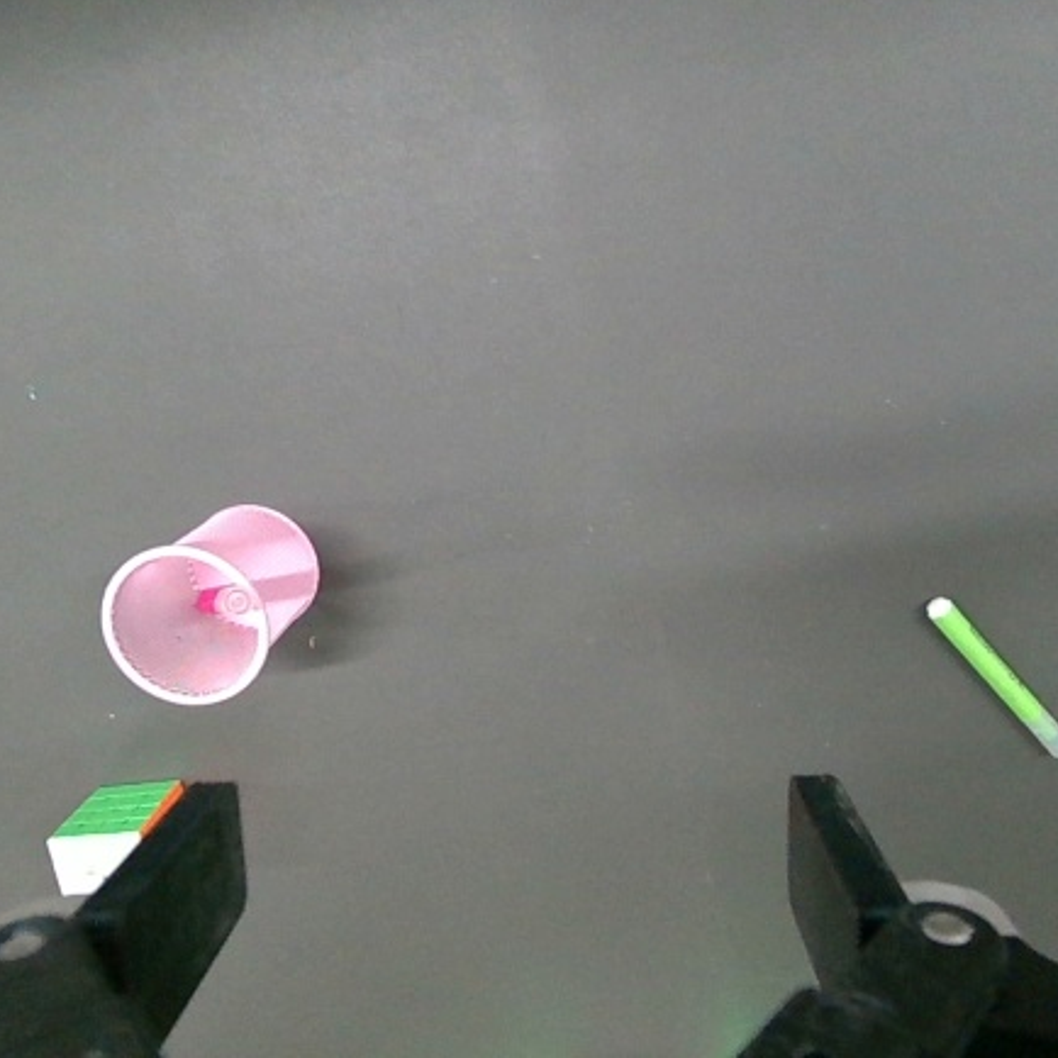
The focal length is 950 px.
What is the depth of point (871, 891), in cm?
11.6
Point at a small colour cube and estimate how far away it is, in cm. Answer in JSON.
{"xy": [108, 827], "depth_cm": 58.6}
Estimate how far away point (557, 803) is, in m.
0.622
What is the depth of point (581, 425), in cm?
56.1
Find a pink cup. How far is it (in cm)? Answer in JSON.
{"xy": [193, 613], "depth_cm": 57.8}
